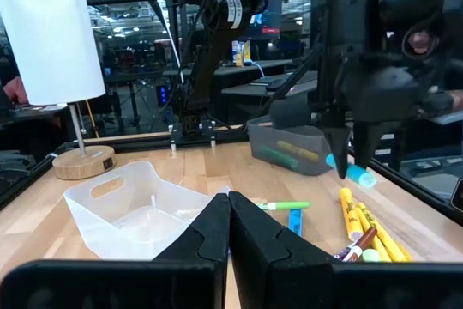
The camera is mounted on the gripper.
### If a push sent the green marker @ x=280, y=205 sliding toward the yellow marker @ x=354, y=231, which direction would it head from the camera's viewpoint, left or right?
right

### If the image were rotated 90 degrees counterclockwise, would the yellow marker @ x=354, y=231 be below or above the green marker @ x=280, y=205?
above

